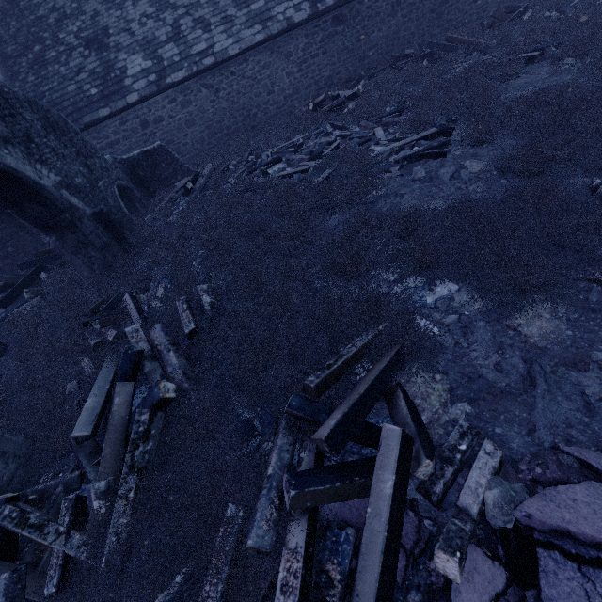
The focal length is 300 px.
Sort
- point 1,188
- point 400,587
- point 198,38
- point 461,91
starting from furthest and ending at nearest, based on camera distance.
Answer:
point 198,38, point 461,91, point 1,188, point 400,587

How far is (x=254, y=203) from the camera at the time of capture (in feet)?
24.6

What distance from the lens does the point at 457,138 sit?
6.59m

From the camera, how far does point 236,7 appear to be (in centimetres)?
1107

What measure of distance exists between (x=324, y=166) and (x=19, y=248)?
31.3 ft

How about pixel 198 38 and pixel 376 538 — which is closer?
pixel 376 538

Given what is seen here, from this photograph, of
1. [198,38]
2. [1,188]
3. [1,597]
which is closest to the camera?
[1,597]

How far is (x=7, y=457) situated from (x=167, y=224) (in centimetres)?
686

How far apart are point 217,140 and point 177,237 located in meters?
7.39

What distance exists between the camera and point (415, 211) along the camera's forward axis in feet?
15.9

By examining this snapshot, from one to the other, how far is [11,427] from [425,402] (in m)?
5.33

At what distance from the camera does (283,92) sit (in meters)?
12.2

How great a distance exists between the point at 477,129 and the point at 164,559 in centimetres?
808

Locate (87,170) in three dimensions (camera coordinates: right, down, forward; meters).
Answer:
(-5.47, -3.33, 7.70)

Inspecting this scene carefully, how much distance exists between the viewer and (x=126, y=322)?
5.42 meters

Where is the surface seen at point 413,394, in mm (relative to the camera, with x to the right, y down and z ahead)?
(1127, 938, 3018)

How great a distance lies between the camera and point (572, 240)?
354 centimetres

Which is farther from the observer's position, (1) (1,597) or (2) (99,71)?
(2) (99,71)

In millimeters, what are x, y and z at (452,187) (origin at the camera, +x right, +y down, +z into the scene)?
(2697, -2012, 5344)

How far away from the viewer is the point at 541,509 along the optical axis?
2.04 meters

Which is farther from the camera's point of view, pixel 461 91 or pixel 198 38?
pixel 198 38

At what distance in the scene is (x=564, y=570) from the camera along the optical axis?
6.01ft

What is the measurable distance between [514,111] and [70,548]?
943 cm
